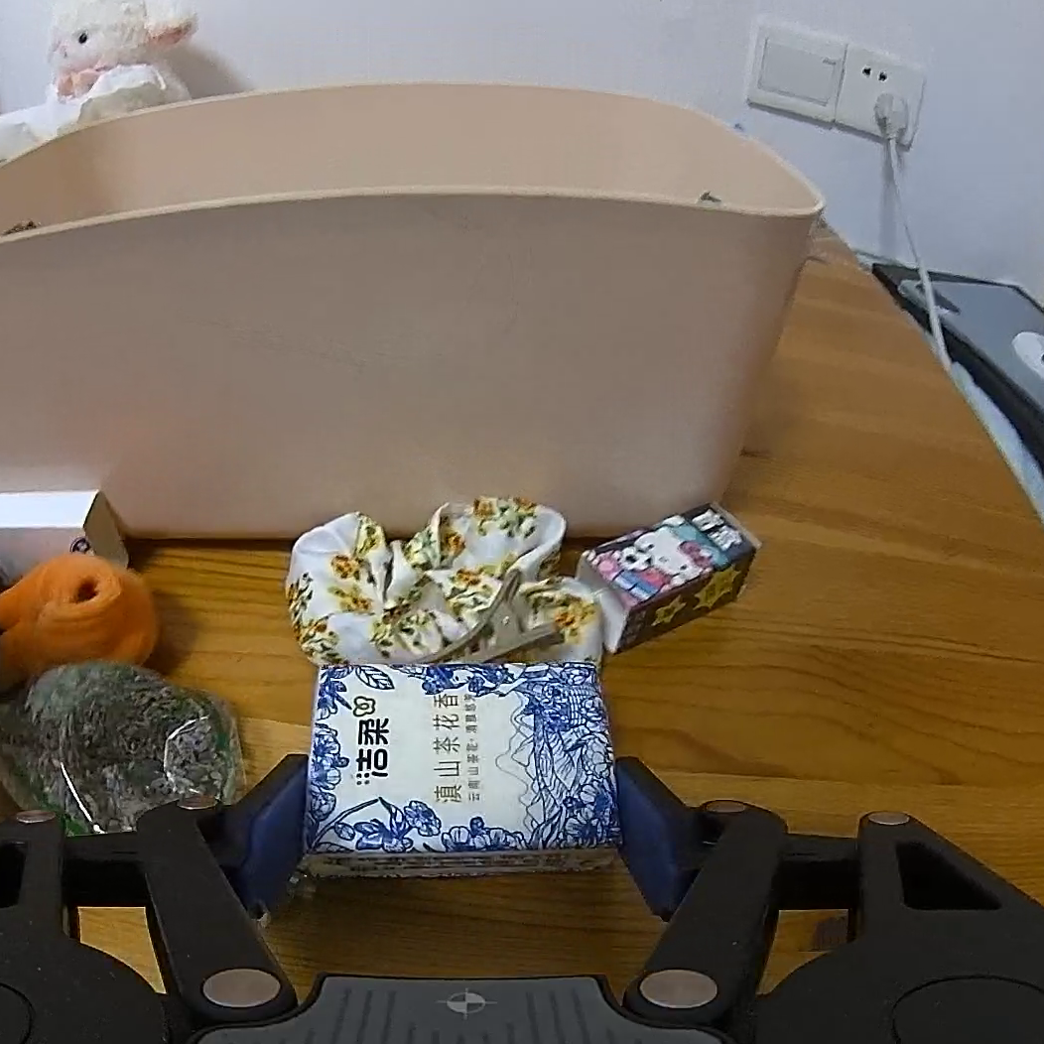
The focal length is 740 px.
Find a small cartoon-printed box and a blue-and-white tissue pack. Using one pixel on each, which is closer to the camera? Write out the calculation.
Small cartoon-printed box: at (669, 576), depth ≈ 19.9 cm
Blue-and-white tissue pack: at (460, 759), depth ≈ 13.3 cm
Depths: 13.3 < 19.9
Answer: blue-and-white tissue pack
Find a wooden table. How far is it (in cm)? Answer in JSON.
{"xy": [867, 700], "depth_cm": 19.8}
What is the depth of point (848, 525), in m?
0.253
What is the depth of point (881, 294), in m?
0.426
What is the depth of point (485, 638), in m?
0.191
